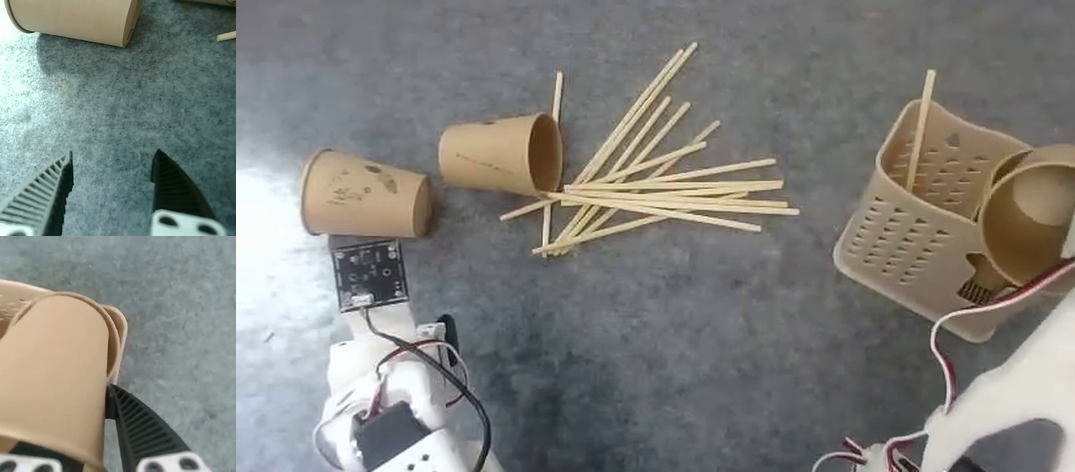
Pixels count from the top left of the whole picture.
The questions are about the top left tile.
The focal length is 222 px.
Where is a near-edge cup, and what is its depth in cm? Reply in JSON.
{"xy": [72, 19], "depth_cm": 14.8}
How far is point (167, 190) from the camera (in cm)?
9.1
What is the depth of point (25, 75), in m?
0.187
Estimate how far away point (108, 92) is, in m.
0.158
